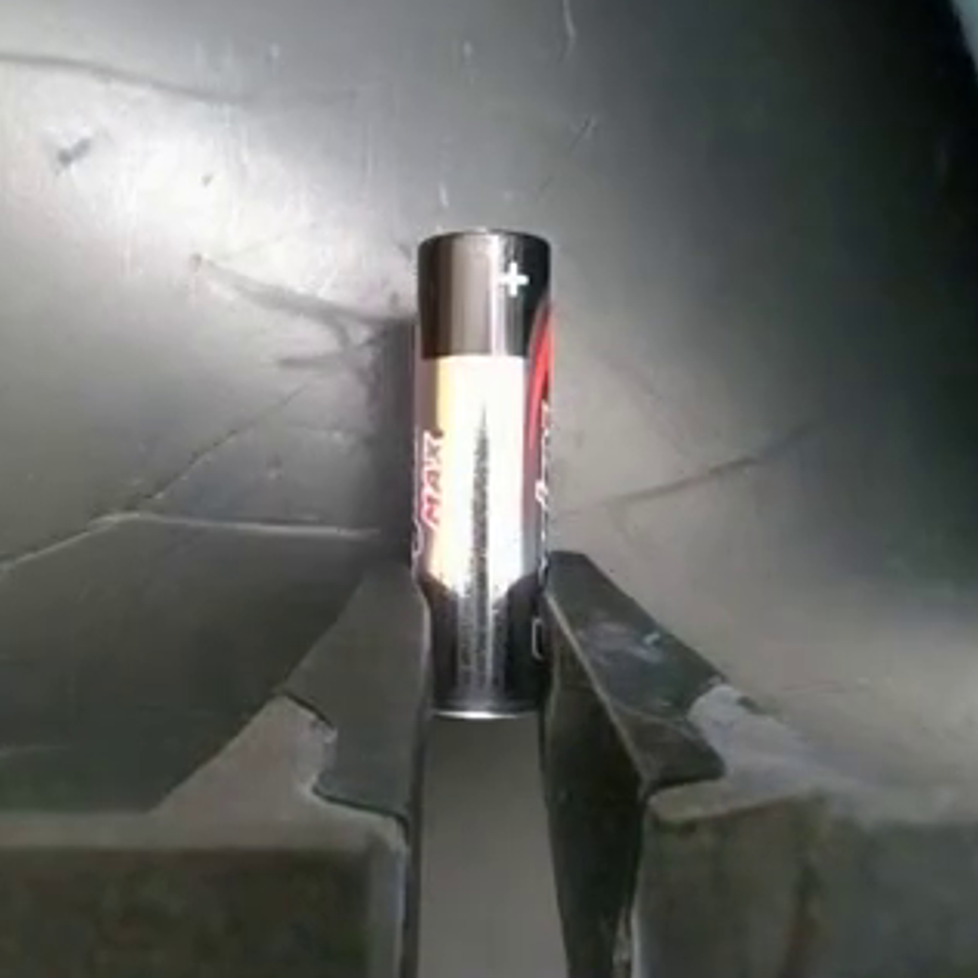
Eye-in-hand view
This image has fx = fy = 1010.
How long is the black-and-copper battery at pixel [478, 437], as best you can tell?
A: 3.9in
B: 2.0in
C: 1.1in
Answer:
B
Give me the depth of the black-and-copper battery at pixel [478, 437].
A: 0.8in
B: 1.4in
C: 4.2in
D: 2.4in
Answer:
C
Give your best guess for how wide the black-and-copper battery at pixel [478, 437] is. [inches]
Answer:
0.5in
